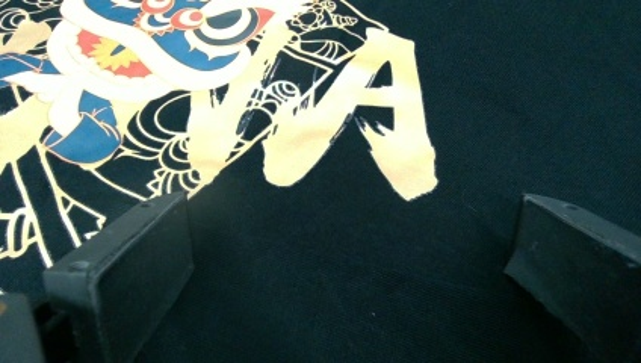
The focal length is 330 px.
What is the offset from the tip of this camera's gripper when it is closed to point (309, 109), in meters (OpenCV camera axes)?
(-0.013, -0.032, 0.005)

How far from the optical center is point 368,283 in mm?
90

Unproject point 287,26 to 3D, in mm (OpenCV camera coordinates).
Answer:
(-13, -65, 137)

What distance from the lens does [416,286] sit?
3.53 inches

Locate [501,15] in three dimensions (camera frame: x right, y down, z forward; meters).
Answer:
(0.077, -0.070, 0.139)

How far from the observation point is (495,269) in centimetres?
9.1

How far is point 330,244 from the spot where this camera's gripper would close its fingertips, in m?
0.022

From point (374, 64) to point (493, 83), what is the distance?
1.77 inches

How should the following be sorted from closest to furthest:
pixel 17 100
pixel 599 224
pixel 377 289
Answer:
pixel 599 224 < pixel 377 289 < pixel 17 100

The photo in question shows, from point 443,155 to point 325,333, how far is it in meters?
0.066

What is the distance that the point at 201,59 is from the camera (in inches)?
5.09

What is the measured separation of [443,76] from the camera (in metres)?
0.124

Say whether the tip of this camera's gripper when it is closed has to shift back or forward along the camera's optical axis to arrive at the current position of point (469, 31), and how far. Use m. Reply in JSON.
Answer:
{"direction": "forward", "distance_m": 0.022}

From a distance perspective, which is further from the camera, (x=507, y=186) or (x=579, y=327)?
(x=507, y=186)

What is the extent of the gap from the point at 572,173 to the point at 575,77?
0.043 metres

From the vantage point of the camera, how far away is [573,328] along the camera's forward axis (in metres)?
0.067

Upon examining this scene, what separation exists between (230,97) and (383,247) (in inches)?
2.98

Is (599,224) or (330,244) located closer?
(599,224)

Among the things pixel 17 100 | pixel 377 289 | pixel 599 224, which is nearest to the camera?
pixel 599 224

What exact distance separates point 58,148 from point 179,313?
0.248 ft

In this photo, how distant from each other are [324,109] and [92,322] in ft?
0.294

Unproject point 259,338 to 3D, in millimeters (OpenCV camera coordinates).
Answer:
(-16, 40, 84)

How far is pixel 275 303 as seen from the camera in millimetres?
88

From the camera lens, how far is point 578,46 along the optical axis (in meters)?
0.130

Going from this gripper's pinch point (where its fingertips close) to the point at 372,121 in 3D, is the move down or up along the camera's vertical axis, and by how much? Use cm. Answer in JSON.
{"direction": "up", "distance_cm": 2.7}

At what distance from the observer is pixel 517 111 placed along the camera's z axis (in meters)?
0.116

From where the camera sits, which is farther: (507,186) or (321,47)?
(321,47)
